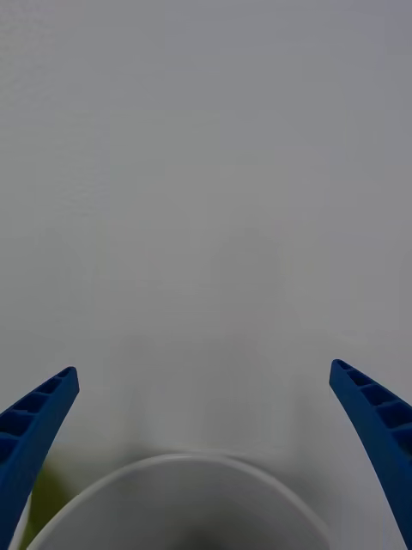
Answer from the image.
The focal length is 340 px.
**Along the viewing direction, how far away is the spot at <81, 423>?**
around 10.8 in

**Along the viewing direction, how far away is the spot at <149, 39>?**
around 11.0 in

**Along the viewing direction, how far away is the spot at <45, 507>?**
around 10.7 in

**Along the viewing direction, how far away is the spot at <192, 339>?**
around 10.5 in

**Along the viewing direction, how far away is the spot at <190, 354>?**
around 10.5 in

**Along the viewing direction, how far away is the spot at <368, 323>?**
around 10.2 in

